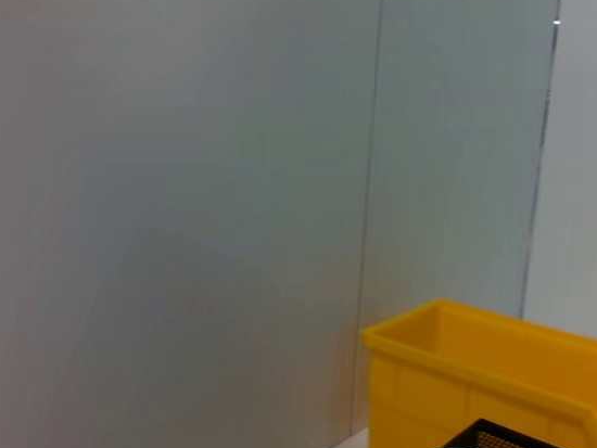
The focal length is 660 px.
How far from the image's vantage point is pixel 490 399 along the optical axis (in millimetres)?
487

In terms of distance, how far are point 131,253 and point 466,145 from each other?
1.418 ft

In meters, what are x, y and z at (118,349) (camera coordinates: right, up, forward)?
(-0.108, -0.076, 0.400)

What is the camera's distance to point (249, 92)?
0.445 meters

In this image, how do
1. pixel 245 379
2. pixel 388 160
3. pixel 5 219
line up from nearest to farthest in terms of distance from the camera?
pixel 5 219, pixel 245 379, pixel 388 160

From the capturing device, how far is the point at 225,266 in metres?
0.455

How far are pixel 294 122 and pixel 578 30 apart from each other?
52.4cm

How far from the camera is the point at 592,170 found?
84.4cm

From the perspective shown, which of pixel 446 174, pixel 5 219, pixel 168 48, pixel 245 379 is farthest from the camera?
pixel 446 174

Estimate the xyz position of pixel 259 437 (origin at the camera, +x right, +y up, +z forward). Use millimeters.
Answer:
(-30, -166, 517)

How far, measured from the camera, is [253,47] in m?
0.441

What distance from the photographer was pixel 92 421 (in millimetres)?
396

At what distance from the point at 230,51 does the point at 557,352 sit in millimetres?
376

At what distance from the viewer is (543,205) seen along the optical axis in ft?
2.900

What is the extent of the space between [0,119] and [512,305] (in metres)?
0.732

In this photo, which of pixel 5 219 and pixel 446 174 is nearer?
pixel 5 219

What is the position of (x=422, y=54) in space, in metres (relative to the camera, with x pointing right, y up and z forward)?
(0.115, 0.157, 0.610)

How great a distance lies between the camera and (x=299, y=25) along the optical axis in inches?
18.63

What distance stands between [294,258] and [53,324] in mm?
199

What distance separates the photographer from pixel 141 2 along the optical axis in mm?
370

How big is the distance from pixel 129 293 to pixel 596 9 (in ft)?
2.295

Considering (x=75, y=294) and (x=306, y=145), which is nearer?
(x=75, y=294)

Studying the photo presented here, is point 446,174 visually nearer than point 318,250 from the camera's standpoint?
No
